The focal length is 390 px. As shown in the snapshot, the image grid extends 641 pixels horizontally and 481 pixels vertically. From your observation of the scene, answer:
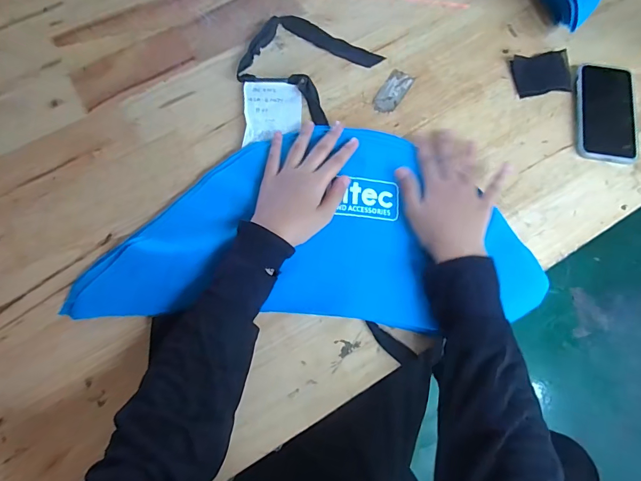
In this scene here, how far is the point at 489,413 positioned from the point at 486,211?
218 millimetres

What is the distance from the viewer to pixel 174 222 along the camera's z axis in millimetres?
454

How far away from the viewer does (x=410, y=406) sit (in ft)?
1.73

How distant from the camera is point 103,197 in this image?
1.585 ft

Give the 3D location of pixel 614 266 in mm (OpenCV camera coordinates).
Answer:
(963, 85, 1270)

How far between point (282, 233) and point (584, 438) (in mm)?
1342

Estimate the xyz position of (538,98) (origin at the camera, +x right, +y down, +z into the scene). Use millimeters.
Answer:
(301, -195, 534)

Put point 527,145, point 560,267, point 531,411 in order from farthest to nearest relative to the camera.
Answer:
point 560,267 → point 527,145 → point 531,411

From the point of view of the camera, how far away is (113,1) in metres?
0.58

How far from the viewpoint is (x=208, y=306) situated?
38.3cm

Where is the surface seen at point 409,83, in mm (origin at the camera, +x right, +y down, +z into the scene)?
(125, -218, 540)

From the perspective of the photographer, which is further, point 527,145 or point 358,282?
point 527,145

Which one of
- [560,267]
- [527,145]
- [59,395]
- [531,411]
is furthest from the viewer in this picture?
[560,267]

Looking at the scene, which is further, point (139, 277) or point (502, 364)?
point (139, 277)

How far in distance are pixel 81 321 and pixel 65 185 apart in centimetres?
17.7

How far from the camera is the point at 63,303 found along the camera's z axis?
0.44 metres

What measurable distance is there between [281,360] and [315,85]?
1.195ft

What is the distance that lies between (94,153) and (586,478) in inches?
34.33

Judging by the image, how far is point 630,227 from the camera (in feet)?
4.13

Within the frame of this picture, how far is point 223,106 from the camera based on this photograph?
20.52 inches

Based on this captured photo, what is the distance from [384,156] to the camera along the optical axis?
47.8 centimetres

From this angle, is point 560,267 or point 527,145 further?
point 560,267

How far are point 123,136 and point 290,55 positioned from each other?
0.25 meters
